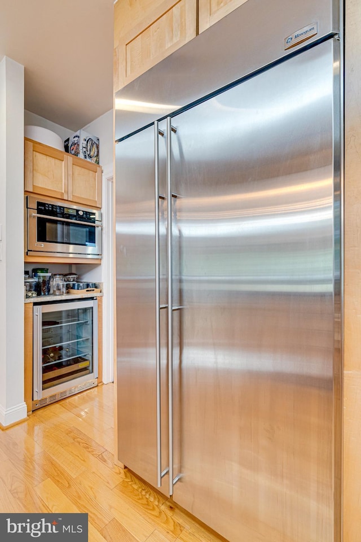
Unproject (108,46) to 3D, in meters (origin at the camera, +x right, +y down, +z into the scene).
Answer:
(-0.53, -1.63, 1.97)

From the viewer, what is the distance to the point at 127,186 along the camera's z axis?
1468 millimetres

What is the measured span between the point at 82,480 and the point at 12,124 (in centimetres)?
249

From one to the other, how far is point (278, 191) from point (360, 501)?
102cm

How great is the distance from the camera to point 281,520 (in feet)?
3.15

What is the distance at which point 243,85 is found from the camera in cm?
101

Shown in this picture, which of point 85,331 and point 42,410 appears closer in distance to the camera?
point 42,410

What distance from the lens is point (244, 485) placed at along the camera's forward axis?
1.05 m

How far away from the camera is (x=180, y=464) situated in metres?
1.26

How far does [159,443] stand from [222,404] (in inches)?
17.2

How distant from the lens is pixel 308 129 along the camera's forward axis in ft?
2.85

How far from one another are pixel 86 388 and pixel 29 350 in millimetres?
742

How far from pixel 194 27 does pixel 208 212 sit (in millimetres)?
813

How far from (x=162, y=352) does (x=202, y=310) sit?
31 cm

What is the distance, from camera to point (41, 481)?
148cm

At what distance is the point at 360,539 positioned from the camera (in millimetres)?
839

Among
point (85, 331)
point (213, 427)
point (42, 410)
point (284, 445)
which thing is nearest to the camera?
point (284, 445)

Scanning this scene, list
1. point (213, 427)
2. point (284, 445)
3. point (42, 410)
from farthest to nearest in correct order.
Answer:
1. point (42, 410)
2. point (213, 427)
3. point (284, 445)

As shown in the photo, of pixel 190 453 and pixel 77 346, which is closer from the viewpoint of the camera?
pixel 190 453

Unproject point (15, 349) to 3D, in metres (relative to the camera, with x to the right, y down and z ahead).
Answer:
(-1.28, 0.61, 2.10)

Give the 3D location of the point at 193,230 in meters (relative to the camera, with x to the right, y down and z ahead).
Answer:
(0.06, -0.18, 1.18)

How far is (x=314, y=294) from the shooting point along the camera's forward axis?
0.87m

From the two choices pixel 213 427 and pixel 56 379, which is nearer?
pixel 213 427
